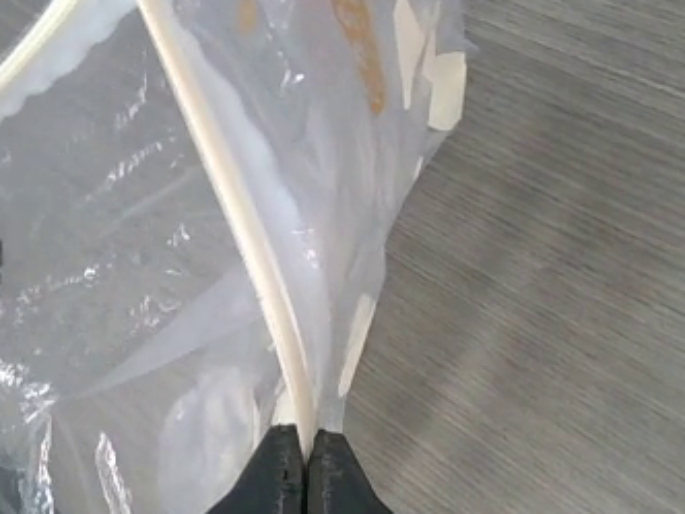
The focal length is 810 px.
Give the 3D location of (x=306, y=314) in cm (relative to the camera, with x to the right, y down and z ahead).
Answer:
(-0.6, 0.9, 13.0)

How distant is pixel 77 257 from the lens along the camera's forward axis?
21.5 cm

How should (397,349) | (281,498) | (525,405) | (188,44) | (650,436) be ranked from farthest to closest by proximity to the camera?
1. (397,349)
2. (525,405)
3. (650,436)
4. (188,44)
5. (281,498)

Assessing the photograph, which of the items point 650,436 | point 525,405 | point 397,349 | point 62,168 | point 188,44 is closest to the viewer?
point 188,44

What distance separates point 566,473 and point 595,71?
0.524 ft

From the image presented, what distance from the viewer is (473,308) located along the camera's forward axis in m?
0.34

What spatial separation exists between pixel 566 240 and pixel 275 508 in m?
0.25

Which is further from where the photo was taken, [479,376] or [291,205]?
[479,376]

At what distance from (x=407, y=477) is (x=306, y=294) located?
0.747ft

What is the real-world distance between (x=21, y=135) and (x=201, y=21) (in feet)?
0.23

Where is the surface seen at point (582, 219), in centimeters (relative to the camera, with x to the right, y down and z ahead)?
(9.4, -1.4, 32.4)

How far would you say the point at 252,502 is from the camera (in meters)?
0.10

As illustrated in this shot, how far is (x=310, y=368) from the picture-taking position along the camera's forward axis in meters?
0.13

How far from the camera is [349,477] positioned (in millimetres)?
112

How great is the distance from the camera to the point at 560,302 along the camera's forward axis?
321 millimetres

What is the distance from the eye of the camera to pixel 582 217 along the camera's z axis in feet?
1.06

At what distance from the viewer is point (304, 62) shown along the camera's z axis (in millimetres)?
164

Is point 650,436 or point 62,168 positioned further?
point 650,436

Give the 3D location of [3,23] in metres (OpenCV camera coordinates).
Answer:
(-0.220, -0.150, 0.536)

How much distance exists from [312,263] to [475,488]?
21.8 cm

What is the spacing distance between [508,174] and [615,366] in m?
0.09

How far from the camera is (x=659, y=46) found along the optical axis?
0.32 metres

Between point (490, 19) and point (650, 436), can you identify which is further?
point (490, 19)
